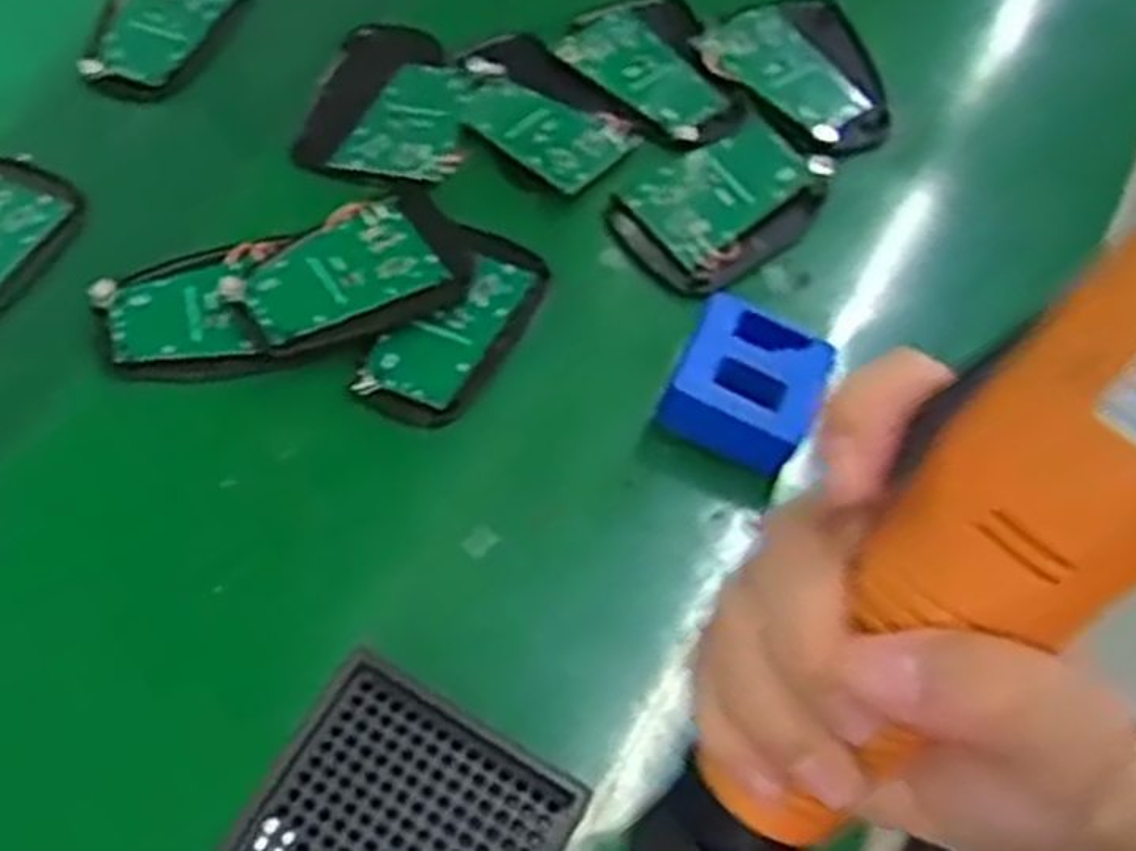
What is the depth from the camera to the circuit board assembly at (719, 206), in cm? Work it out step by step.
Edges: (649, 273), (830, 157)
True size across the line of sight ~ 9.3 cm
Size in pixels = sqrt((830 - 649)**2 + (273 - 157)**2) = 215 px
Focal length ~ 1210 px
Distance = focal length * true size / size in pixels = 1210 * 9.3 / 215 = 52.3 cm
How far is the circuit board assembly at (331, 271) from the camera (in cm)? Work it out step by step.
Edges: (235, 307), (457, 227)
True size across the line of sight ~ 9.7 cm
Size in pixels = sqrt((457 - 235)**2 + (307 - 227)**2) = 236 px
Distance = focal length * true size / size in pixels = 1210 * 9.7 / 236 = 49.7 cm
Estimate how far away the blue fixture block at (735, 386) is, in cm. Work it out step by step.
Edges: (781, 319), (714, 454)
True size across the line of sight ~ 5.8 cm
Size in pixels = sqrt((781 - 714)**2 + (454 - 319)**2) = 151 px
Distance = focal length * true size / size in pixels = 1210 * 5.8 / 151 = 46.5 cm
